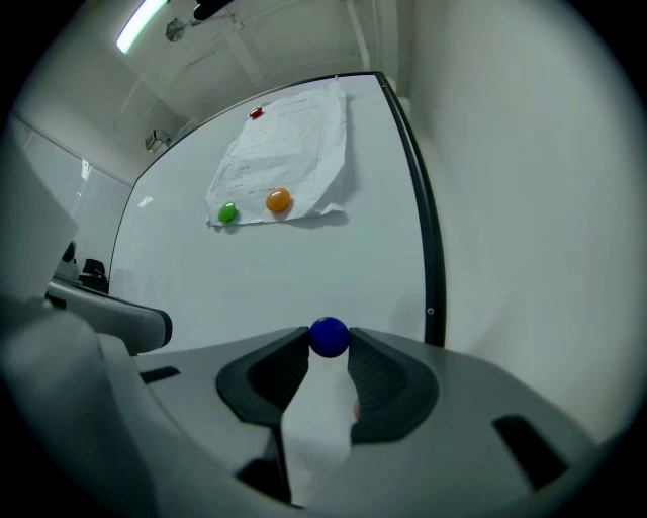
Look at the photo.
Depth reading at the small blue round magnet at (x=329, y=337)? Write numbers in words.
eleven centimetres
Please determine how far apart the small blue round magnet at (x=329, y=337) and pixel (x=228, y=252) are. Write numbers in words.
fifteen centimetres
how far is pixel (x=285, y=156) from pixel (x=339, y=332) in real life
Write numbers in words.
twenty-two centimetres
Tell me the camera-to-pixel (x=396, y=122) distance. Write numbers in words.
sixteen centimetres
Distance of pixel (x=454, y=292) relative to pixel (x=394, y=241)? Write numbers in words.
eight centimetres
